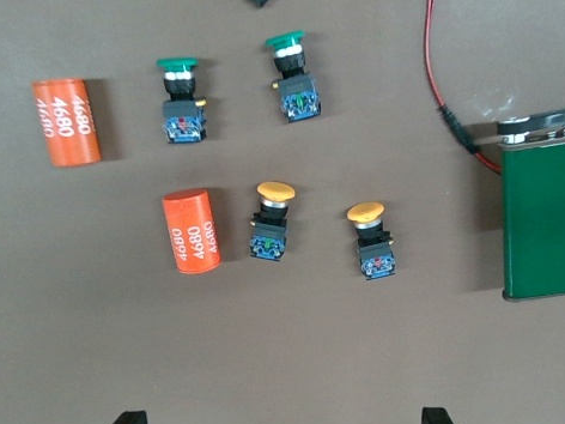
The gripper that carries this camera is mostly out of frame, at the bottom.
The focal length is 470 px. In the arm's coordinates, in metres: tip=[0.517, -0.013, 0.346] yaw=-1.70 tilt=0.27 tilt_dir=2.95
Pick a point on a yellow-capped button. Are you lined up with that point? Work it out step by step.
Yellow-capped button: pixel (365, 212)
Going straight down, the gripper lands at: (313, 185)
Offset right in the picture ≈ 0.054 m
Offset up in the picture ≈ -0.023 m
Picture right, in the arm's axes = (cos(yaw), sin(yaw)) = (cos(-1.70), sin(-1.70)) = (-0.129, -0.992)
Picture up, in the arm's axes = (-sin(yaw), cos(yaw)) = (0.992, -0.129)
Move = offset right × picture right + offset up × picture up = 0.054 × (-0.129, -0.992) + (-0.023) × (0.992, -0.129) = (-0.030, -0.051) m
Target = tip + move = (0.517, -0.013) + (-0.030, -0.051) = (0.487, -0.064) m
Distance to move = √((-0.030)² + (-0.051)²) = 0.059 m
Lined up (within 0.02 m)? 0.059 ≥ 0.02, so no
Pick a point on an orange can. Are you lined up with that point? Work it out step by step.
Orange can: pixel (62, 101)
Going straight down, the gripper lands at: (313, 185)
Offset right in the picture ≈ -0.231 m
Offset up in the picture ≈ 0.093 m
Picture right, in the arm's axes = (cos(yaw), sin(yaw)) = (cos(-1.70), sin(-1.70)) = (-0.129, -0.992)
Picture up, in the arm's axes = (-sin(yaw), cos(yaw)) = (0.992, -0.129)
Move = offset right × picture right + offset up × picture up = -0.231 × (-0.129, -0.992) + 0.093 × (0.992, -0.129) = (0.122, 0.217) m
Target = tip + move = (0.517, -0.013) + (0.122, 0.217) = (0.639, 0.204) m
Distance to move = √(0.122² + 0.217²) = 0.249 m
Lined up (within 0.02 m)? 0.249 ≥ 0.02, so no
